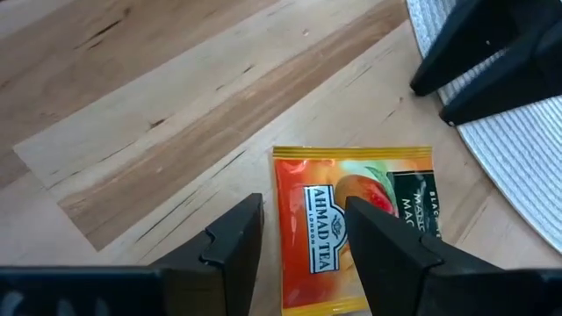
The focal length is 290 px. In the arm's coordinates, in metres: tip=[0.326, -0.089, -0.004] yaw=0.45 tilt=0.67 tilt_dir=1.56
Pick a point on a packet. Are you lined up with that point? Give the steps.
Packet: at (322, 175)
Where the gripper would land if lowered straight down: (309, 210)
Error right in the image ≈ 0.004 m
Error up in the image ≈ 0.013 m
Image right, in the arm's axes = (cos(yaw), sin(yaw)) = (cos(0.45), sin(0.45)) = (0.900, 0.435)
Image up, in the arm's axes = (-sin(yaw), cos(yaw)) = (-0.435, 0.900)
Move = error right × image right + error up × image up = 0.004 × (0.900, 0.435) + 0.013 × (-0.435, 0.900) = (-0.002, 0.013) m
Goal = tip + move = (0.326, -0.089) + (-0.002, 0.013) = (0.324, -0.076) m
Length of the move = √((-0.002)² + 0.013²) = 0.013 m
Lined up (within 0.02 m)? 0.013 < 0.02, so yes
